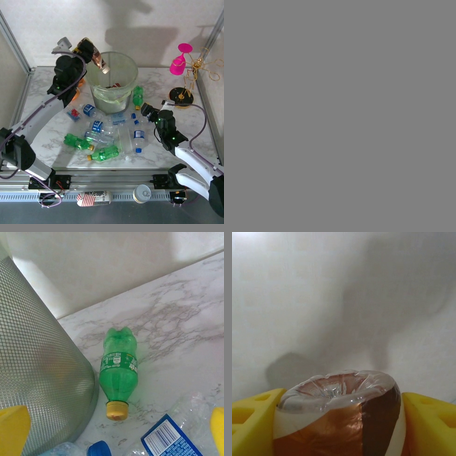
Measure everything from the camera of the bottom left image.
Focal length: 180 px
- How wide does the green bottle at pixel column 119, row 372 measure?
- approximately 5.8 cm
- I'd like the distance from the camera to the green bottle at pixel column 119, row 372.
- approximately 26.8 cm
